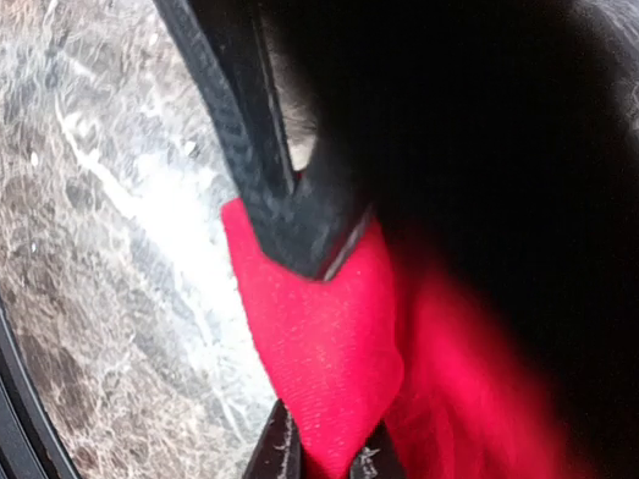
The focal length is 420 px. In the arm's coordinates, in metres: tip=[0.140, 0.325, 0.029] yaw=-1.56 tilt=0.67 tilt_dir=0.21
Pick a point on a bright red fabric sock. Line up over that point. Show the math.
Bright red fabric sock: at (389, 342)
Spot straight below the gripper: (324, 402)
Gap right in the picture ≈ 0.012 m
Gap up in the picture ≈ 0.013 m
Picture right, in the arm's axes = (cos(yaw), sin(yaw)) = (cos(-1.56), sin(-1.56)) = (0.011, -1.000)
Picture up, in the arm's axes = (-sin(yaw), cos(yaw)) = (1.000, 0.011)
Move = gap right × picture right + gap up × picture up = 0.012 × (0.011, -1.000) + 0.013 × (1.000, 0.011) = (0.013, -0.012) m
Goal = tip + move = (0.140, 0.325) + (0.013, -0.012) = (0.153, 0.313) m
Distance to move = √(0.013² + (-0.012)²) = 0.018 m
Lined up already (within 0.02 m)? 0.018 < 0.02, so yes
